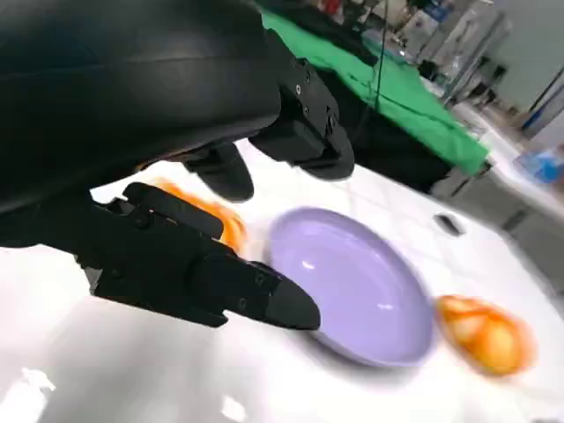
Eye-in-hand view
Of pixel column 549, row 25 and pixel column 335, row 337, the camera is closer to pixel column 335, row 337.
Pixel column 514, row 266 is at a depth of 70.0 cm.
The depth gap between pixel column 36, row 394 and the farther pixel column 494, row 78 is 103.0 cm.
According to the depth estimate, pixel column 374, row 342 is 33.1 cm from the camera.
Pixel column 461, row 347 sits 38.6 cm from the camera.
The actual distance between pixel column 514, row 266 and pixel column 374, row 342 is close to 52.9 cm.
